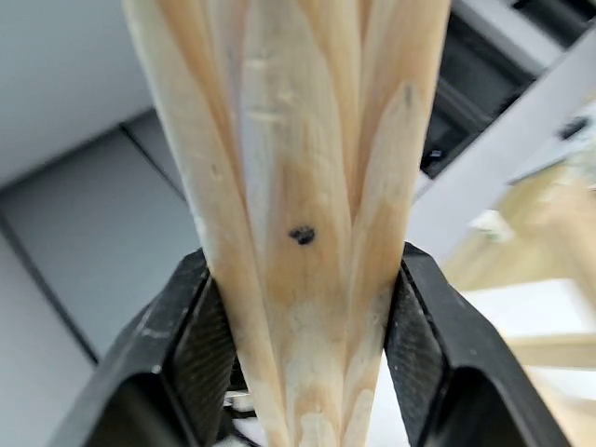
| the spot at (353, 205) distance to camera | 5.9 centimetres. |
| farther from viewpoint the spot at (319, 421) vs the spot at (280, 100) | The spot at (319, 421). |
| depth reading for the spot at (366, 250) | 6.3 centimetres. |
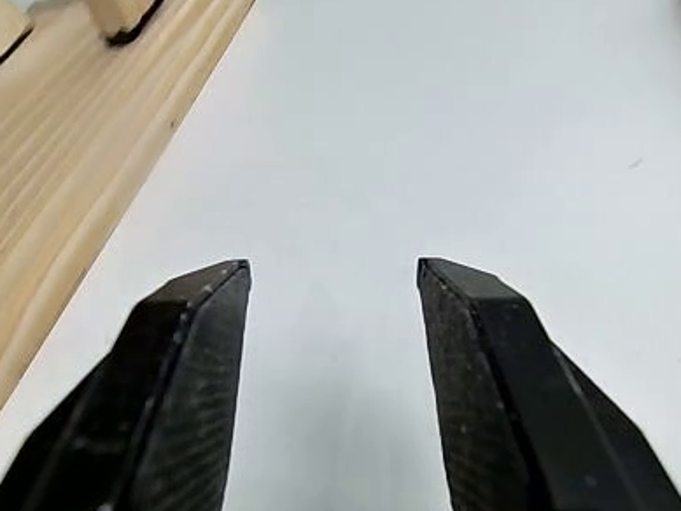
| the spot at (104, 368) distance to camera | 6.4 centimetres. |
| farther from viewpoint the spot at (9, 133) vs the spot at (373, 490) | The spot at (9, 133). |
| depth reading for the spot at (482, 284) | 8.0 centimetres. |
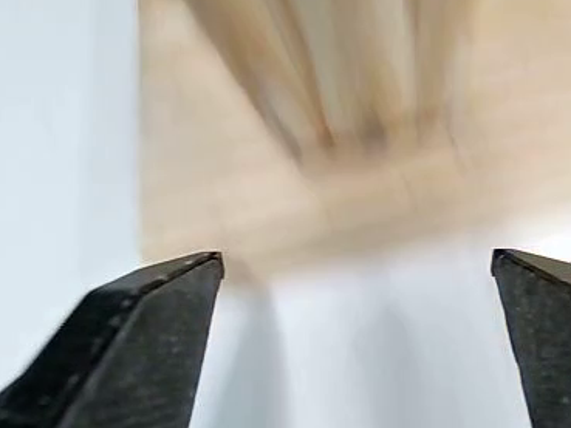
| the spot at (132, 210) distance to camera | 13.7 centimetres. |
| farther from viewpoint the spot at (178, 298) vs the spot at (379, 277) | The spot at (379, 277). |
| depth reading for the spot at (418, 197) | 12.1 centimetres. |
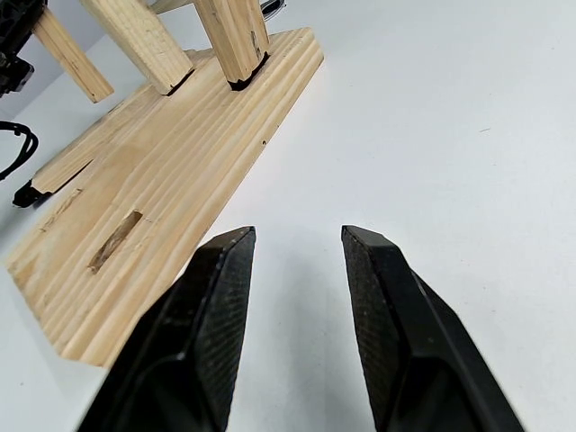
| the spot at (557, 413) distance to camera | 7.9 centimetres. |
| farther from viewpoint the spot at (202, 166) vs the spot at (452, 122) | The spot at (202, 166). |
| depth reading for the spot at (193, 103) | 24.0 centimetres. |
